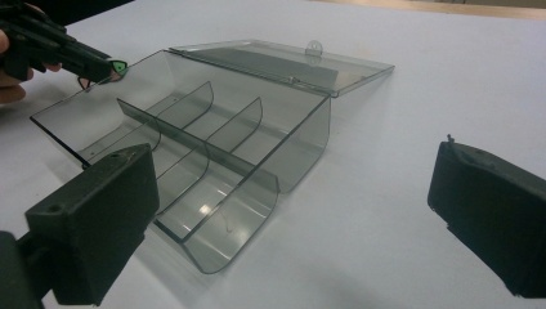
Which sits closer to the camera, the spot at pixel (153, 148) or the box @ (213, 155), in this frame? Reply in plain English.
Answer: The box @ (213, 155) is closest.
At what distance from the camera does the spot at pixel (531, 232) appear? Measure in inches. Reply in plain English.
Answer: It's about 2.3 in away.
What's the distance from my viewpoint to the spot at pixel (529, 280)? Measure in inches. Reply in plain English.
Answer: 2.4 in, roughly.
How much farther off is the spot at pixel (323, 75) than the spot at pixel (174, 274)? Measure in inches. Reply in plain English.
Answer: Roughly 5.0 in farther from the camera.
What's nearer the camera in this picture, the spot at pixel (210, 174) or the spot at pixel (83, 148)? Reply in plain English.
Answer: The spot at pixel (210, 174) is closer to the camera.
Can you measure the box @ (213, 155) to the spot at pixel (531, 232)? Measure in inches. Reply in plain English.
Answer: Around 6.5 in, point to point.
